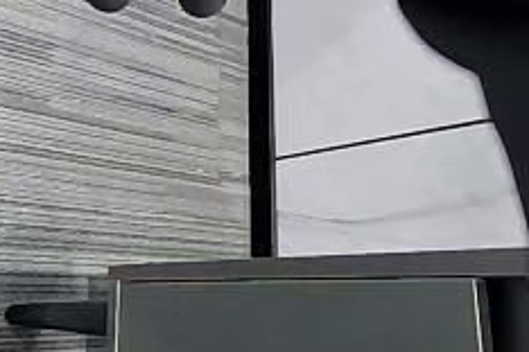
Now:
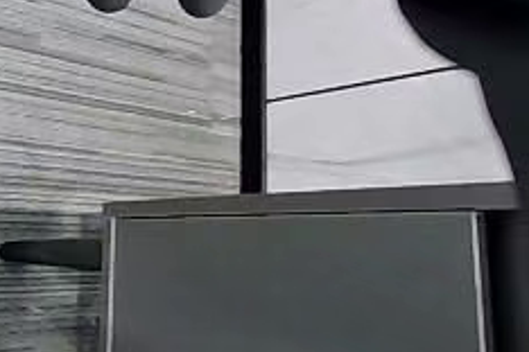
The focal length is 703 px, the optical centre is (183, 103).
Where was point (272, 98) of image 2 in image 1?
[280, 156]
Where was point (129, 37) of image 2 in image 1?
[138, 97]
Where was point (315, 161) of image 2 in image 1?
[325, 219]
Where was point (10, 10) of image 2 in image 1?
[20, 73]
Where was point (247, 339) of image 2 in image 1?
out of view
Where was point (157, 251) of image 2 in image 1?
[161, 317]
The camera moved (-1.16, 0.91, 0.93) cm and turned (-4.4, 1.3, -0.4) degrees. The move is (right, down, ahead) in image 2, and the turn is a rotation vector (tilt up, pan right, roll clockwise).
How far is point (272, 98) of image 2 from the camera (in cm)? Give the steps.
Match in image 1: (280, 156)
Lens distortion: small
Corrected for the turn = (280, 156) rotated by (4.4, -1.3, 0.4) degrees = (263, 102)
Disparity in x = 263 - 272 = -9 px, too small to triangulate
Depth by eye: about 113.1 cm
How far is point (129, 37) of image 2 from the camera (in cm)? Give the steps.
Match in image 1: (138, 97)
Lens distortion: small
Corrected for the turn = (138, 97) rotated by (4.4, -1.3, 0.4) degrees = (122, 42)
Disparity in x = 122 - 129 = -7 px, too small to triangulate
Depth by eye: about 100.7 cm
